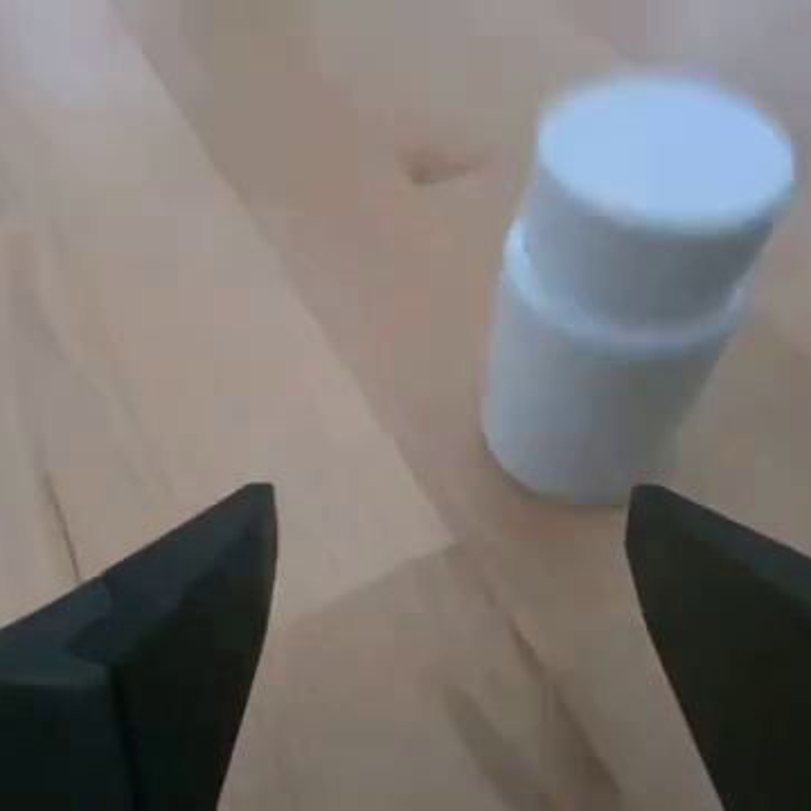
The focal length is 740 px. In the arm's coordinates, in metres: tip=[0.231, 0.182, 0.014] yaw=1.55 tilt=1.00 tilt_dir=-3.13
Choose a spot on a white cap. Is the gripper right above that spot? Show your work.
White cap: at (661, 183)
Where the gripper would land: (456, 640)
Error right in the picture: about 0.031 m
Error up in the picture: about 0.044 m
Picture right, in the arm's axes = (cos(yaw), sin(yaw)) = (cos(1.55), sin(1.55)) = (0.021, 1.000)
Picture up, in the arm's axes = (-sin(yaw), cos(yaw)) = (-1.000, 0.021)
Move = error right * picture right + error up * picture up = 0.031 * (0.021, 1.000) + 0.044 * (-1.000, 0.021) = (-0.043, 0.032) m
Goal = tip + move = (0.231, 0.182) + (-0.043, 0.032) = (0.188, 0.214) m
Length of the move = sqrt((-0.043)^2 + 0.032^2) = 0.054 m
Lined up (within 0.02 m)? 0.054 >= 0.02, so no
